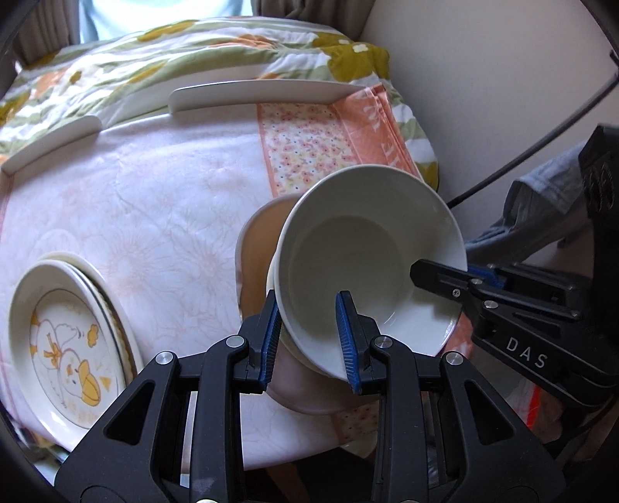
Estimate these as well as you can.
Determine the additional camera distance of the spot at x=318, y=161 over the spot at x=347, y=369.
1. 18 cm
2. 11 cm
1
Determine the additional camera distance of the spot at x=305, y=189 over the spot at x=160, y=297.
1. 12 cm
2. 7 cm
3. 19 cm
2
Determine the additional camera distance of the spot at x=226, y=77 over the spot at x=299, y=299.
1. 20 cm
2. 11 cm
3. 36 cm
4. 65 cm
3
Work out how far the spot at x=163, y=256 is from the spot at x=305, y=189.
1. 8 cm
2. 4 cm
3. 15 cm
3
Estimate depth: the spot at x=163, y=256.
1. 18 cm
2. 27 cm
1
